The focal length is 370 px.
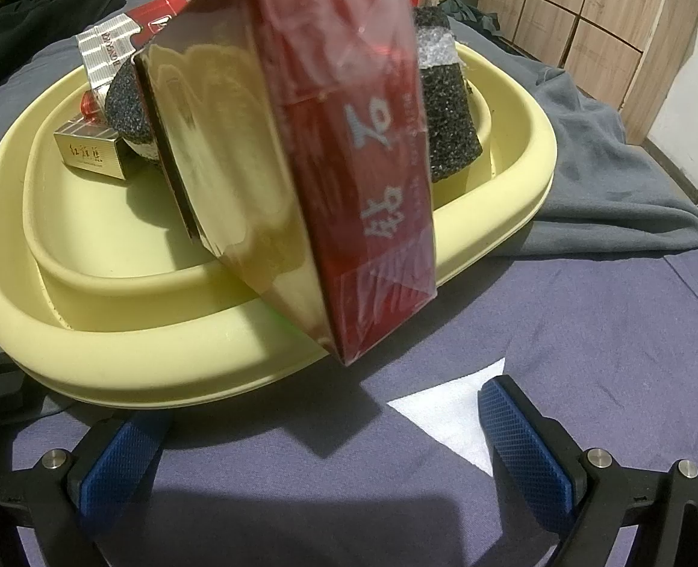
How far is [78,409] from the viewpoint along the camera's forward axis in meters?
0.09

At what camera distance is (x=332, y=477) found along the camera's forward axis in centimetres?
9.3

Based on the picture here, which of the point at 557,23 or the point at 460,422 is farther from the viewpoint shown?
the point at 557,23

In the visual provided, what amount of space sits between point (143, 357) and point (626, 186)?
10.20 inches

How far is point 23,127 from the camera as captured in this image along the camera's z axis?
133mm

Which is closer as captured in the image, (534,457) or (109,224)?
(534,457)

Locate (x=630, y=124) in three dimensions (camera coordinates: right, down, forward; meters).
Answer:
(1.344, -0.727, 1.271)

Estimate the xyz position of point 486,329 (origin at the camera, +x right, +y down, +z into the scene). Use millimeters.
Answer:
(47, 16, 122)

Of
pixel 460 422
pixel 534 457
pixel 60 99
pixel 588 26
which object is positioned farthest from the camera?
pixel 588 26

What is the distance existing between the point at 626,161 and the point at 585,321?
152 millimetres

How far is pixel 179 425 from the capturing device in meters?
0.10

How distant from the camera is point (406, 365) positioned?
116 mm

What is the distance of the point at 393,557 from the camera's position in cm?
8.0

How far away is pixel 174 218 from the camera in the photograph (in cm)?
13.7

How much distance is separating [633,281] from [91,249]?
240 millimetres

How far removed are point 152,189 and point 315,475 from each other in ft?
0.44

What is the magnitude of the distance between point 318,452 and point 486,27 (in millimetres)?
1968

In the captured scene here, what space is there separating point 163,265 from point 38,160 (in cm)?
10.3

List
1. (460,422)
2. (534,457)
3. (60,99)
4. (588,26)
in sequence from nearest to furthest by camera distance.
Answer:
(534,457), (460,422), (60,99), (588,26)

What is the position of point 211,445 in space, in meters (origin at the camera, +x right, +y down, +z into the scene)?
(-0.038, 0.047, 0.095)

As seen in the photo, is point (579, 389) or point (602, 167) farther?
point (602, 167)

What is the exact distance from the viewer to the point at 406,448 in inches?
3.92

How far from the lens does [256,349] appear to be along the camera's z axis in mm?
71
